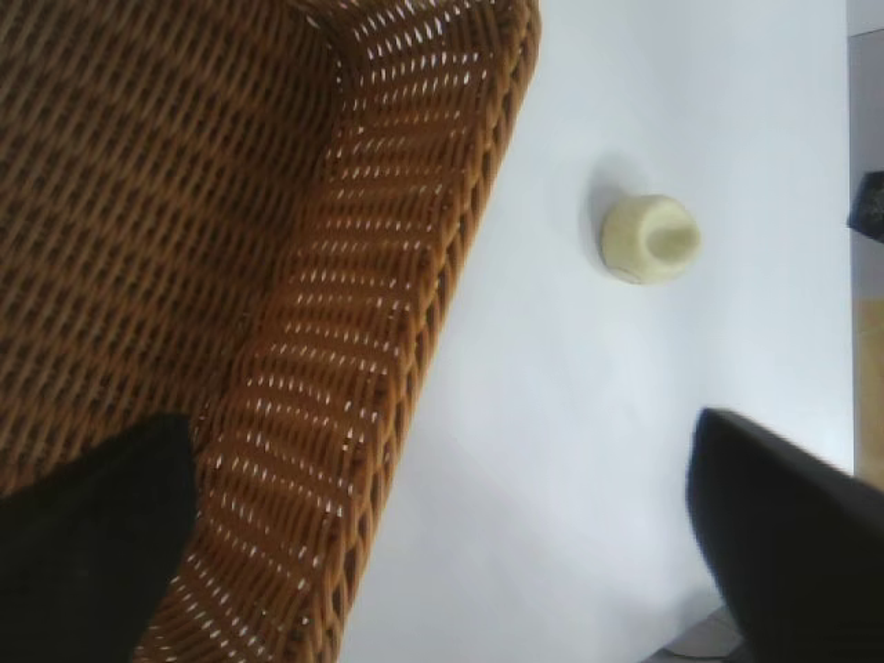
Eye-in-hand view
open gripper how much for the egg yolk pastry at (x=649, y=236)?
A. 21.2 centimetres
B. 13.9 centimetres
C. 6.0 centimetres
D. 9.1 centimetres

C

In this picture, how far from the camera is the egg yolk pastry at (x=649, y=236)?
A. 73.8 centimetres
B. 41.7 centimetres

B

